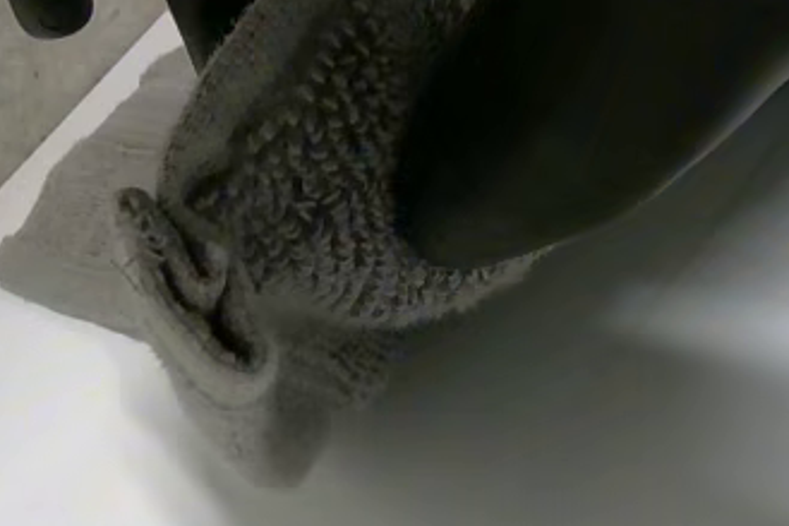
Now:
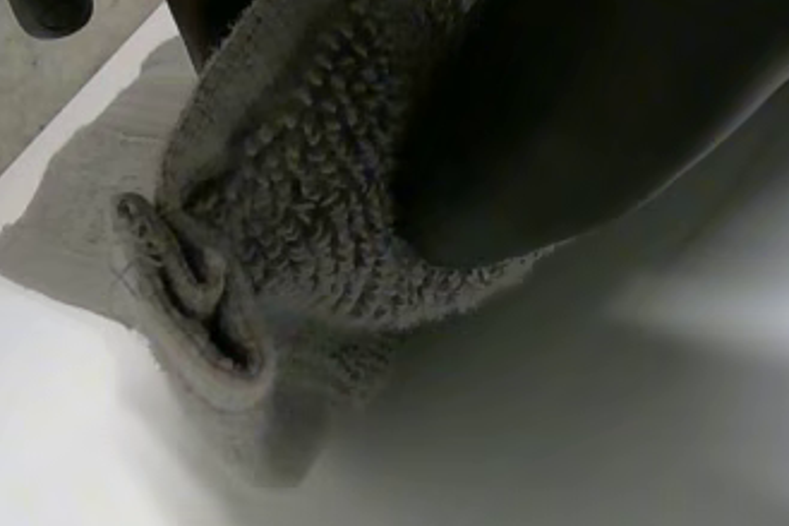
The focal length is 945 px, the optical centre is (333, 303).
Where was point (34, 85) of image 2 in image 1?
[35, 96]
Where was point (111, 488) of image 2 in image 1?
[112, 501]
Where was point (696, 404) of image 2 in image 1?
[691, 420]
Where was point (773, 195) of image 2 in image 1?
[766, 212]
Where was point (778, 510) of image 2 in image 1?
out of view
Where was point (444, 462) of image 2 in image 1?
[442, 477]
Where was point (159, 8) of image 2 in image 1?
[159, 18]
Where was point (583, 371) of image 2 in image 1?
[580, 386]
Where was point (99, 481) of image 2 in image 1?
[100, 494]
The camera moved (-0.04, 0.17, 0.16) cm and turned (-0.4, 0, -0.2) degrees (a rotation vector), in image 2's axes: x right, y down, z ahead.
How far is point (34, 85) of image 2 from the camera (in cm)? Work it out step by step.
Same point in image 1: (35, 96)
Lens distortion: small
With the camera's turn undone = (35, 96) rotated by (0.4, 0, 0.2) degrees = (35, 88)
Disparity in y = 88 - 85 = 3 px, too small to triangulate
Depth by eye ≈ 62.9 cm
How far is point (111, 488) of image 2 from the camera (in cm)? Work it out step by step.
Same point in image 1: (112, 501)
Lens distortion: small
With the camera's turn undone = (112, 501) rotated by (0.4, 0, 0.2) degrees = (112, 493)
Disparity in y = 493 - 488 = 5 px, too small to triangulate
Depth by eye ≈ 23.4 cm
